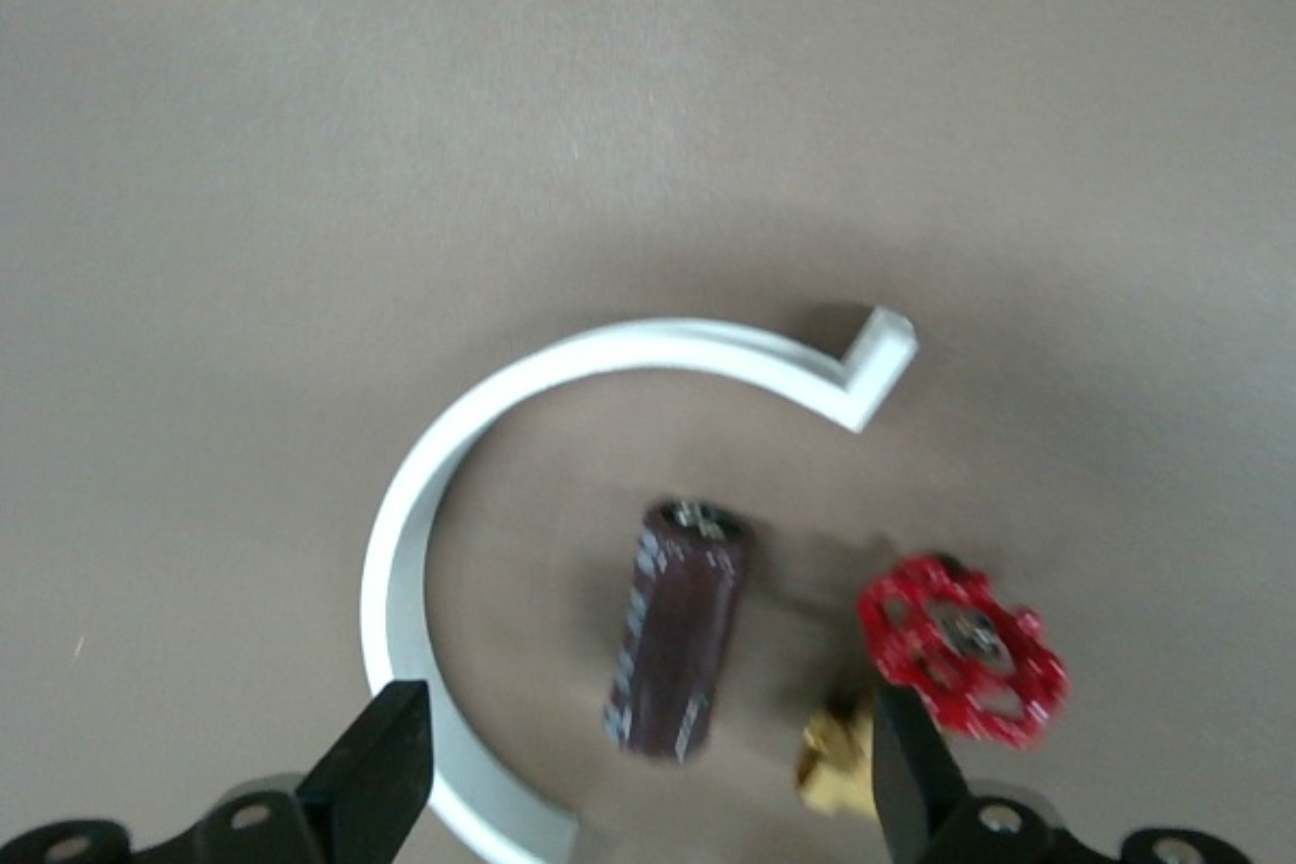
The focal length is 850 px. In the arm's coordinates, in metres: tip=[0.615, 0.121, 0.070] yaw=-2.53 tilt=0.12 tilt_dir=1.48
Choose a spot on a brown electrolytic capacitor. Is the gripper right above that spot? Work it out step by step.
Brown electrolytic capacitor: pixel (693, 545)
Going straight down, the gripper lands at: (677, 632)
Error right in the image: about 0.005 m
Error up in the image: about 0.022 m
Image right, in the arm's axes = (cos(yaw), sin(yaw)) = (cos(-2.53), sin(-2.53)) = (-0.819, -0.574)
Image up, in the arm's axes = (-sin(yaw), cos(yaw)) = (0.574, -0.819)
Move = error right * image right + error up * image up = 0.005 * (-0.819, -0.574) + 0.022 * (0.574, -0.819) = (0.009, -0.021) m
Goal = tip + move = (0.615, 0.121) + (0.009, -0.021) = (0.624, 0.100) m
Length of the move = sqrt(0.009^2 + (-0.021)^2) = 0.023 m
Lined up (within 0.02 m)? 0.023 >= 0.02, so no
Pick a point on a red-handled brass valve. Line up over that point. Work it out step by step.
Red-handled brass valve: pixel (942, 638)
Going straight down, the gripper lands at: (677, 632)
Error right in the image: about 0.062 m
Error up in the image: about 0.005 m
Image right, in the arm's axes = (cos(yaw), sin(yaw)) = (cos(-2.53), sin(-2.53)) = (-0.819, -0.574)
Image up, in the arm's axes = (-sin(yaw), cos(yaw)) = (0.574, -0.819)
Move = error right * image right + error up * image up = 0.062 * (-0.819, -0.574) + 0.005 * (0.574, -0.819) = (-0.048, -0.040) m
Goal = tip + move = (0.615, 0.121) + (-0.048, -0.040) = (0.567, 0.081) m
Length of the move = sqrt((-0.048)^2 + (-0.040)^2) = 0.062 m
Lined up already (within 0.02 m)? 0.062 >= 0.02, so no
